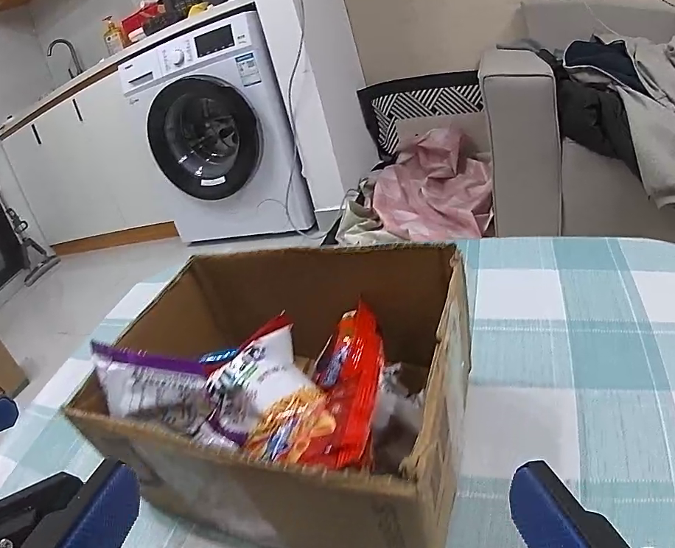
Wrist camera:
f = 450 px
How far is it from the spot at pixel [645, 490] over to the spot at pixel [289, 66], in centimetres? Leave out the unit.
161.6
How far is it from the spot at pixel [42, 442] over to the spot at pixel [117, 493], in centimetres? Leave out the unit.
39.5
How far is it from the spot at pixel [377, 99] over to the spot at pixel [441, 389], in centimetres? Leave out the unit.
193.8
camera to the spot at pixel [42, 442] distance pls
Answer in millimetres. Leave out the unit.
369
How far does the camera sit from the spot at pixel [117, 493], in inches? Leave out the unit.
3.5
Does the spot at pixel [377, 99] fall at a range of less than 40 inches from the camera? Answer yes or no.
no
